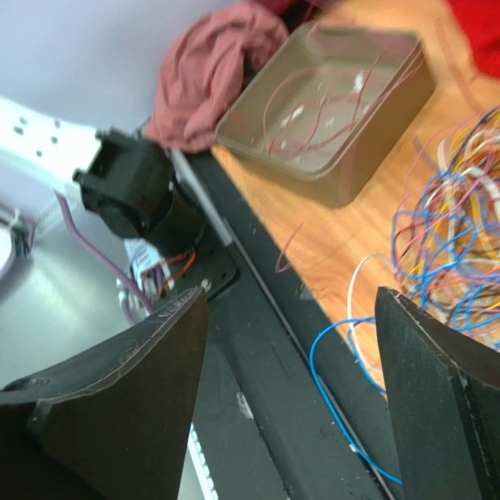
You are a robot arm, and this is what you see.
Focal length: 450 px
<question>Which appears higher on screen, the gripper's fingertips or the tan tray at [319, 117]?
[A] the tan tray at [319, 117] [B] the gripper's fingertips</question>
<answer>A</answer>
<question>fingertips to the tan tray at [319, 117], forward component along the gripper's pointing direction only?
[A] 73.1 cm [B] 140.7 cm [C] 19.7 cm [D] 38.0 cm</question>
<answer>D</answer>
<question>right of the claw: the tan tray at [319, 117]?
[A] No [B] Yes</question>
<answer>B</answer>
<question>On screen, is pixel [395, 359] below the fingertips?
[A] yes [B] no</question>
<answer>A</answer>
